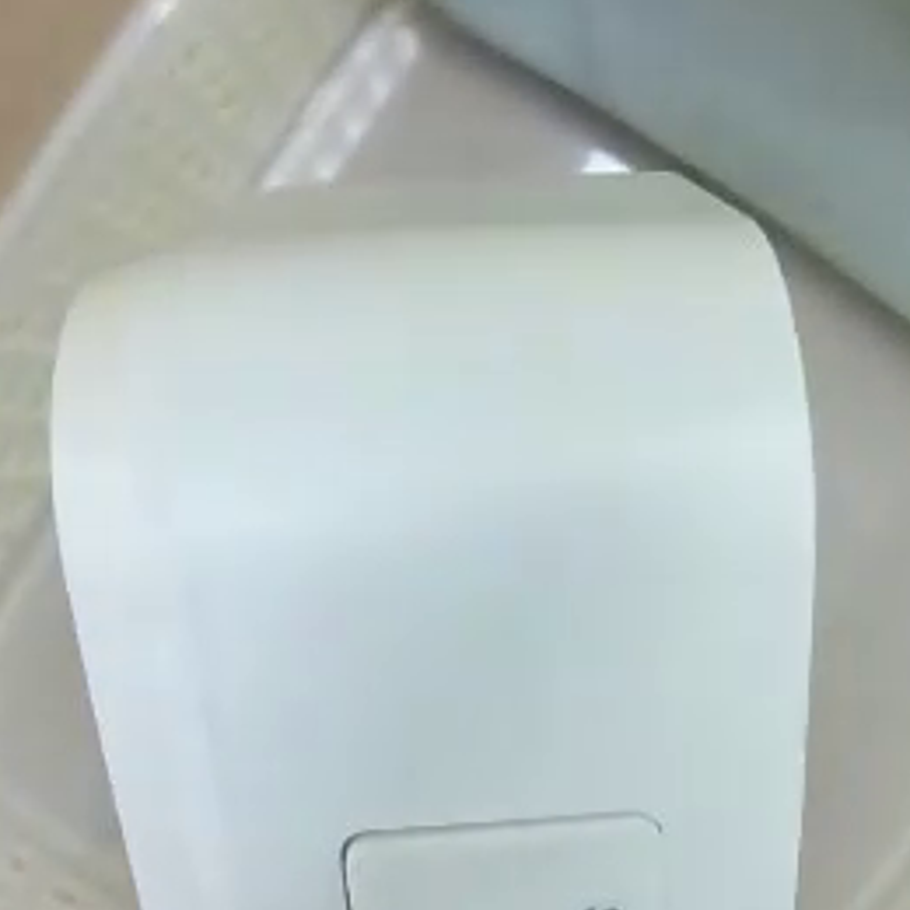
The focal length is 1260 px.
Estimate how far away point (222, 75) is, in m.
0.194
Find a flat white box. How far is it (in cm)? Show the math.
Pixel: (439, 705)
Opposite edges: (113, 787), (802, 758)
Size in the image = √((802 - 113)² + (787 - 758)²) = 690 px
True size ≈ 4.5 cm
Depth = focal length · true size / size in the image = 1260 · 4.5 / 690 = 8.2 cm
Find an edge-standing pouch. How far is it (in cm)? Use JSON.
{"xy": [859, 218], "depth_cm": 20.6}
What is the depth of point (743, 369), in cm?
7.3
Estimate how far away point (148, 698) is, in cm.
7.6
